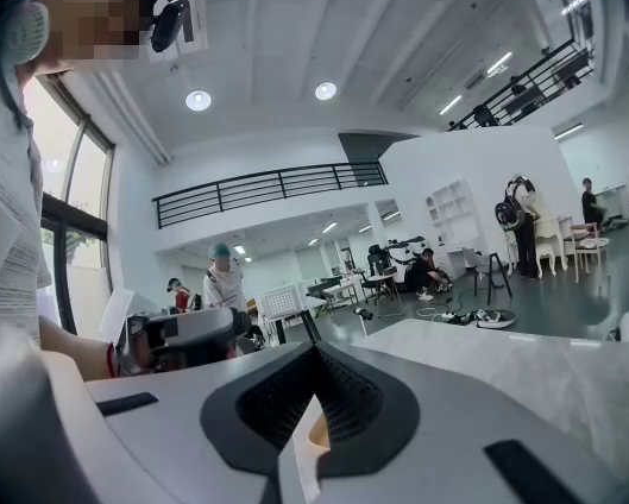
Pixel 387,127 lies at roughly 5.38 metres from the camera.
The distance from the camera to pixel 186,258 exceeds that to pixel 192,175 by 0.96 metres.
Of pixel 252,162 and pixel 448,312, nearest the camera position is pixel 448,312.
From pixel 186,258 to pixel 448,312 it is 6.15 metres.
In this image, the depth of pixel 347,199 is roughly 4.38 metres.
From pixel 252,162 to pixel 403,276 it is 4.36 metres.
Relative to the camera, pixel 403,276 sits at a depth of 3.39 metres.
